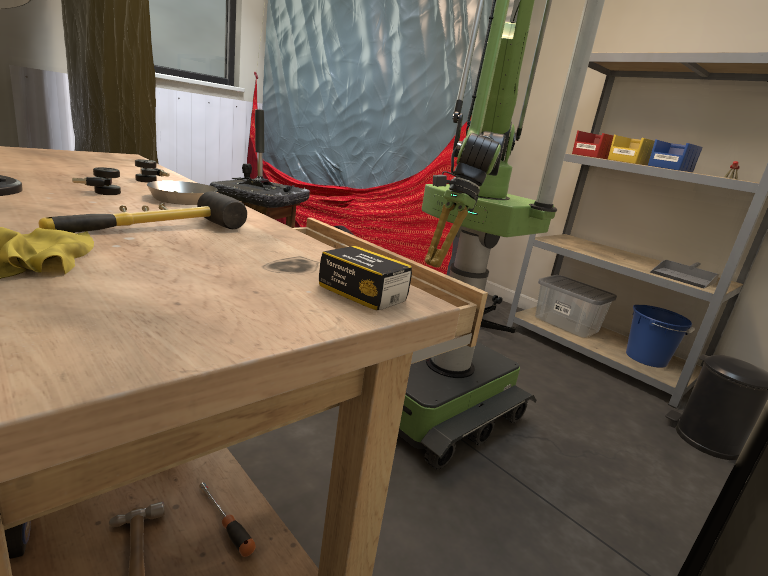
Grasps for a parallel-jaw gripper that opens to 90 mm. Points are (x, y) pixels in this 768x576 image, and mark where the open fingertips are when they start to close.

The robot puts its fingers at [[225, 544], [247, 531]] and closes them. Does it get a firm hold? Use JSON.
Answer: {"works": true}

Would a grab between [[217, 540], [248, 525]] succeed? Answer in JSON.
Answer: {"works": true}

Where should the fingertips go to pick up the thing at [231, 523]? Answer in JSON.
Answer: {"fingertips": [[227, 553], [251, 532]]}

